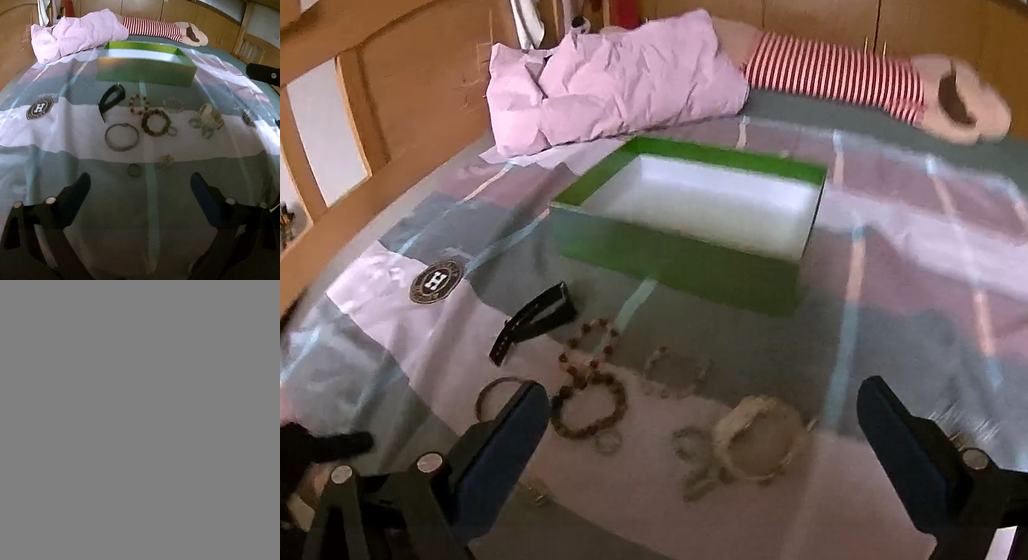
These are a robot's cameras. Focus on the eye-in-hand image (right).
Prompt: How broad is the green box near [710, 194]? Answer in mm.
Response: Something like 295 mm.

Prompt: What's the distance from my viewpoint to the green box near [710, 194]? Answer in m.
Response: The depth is 0.523 m.

